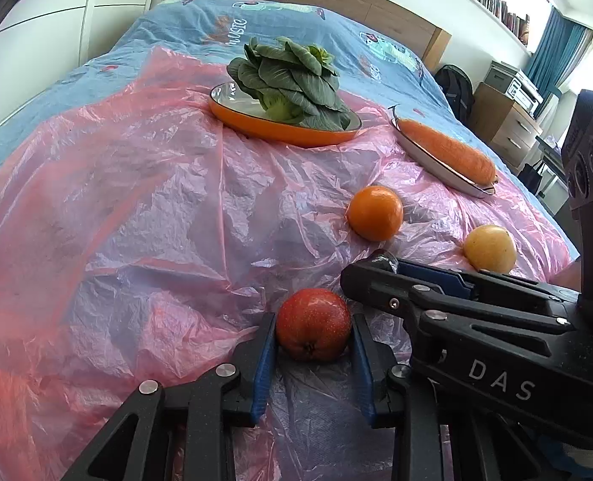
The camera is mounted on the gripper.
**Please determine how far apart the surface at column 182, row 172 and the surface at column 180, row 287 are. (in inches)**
3.1 inches.

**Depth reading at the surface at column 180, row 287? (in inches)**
3.7 inches.

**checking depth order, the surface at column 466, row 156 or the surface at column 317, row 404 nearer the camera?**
The surface at column 317, row 404.

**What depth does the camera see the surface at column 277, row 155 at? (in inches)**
7.3 inches.

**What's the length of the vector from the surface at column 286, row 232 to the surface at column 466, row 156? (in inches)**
12.3 inches.

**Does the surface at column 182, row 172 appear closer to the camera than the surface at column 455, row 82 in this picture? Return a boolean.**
True

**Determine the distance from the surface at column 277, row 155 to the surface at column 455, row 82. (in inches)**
70.0 inches.

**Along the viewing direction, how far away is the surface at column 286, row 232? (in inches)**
5.2 inches.

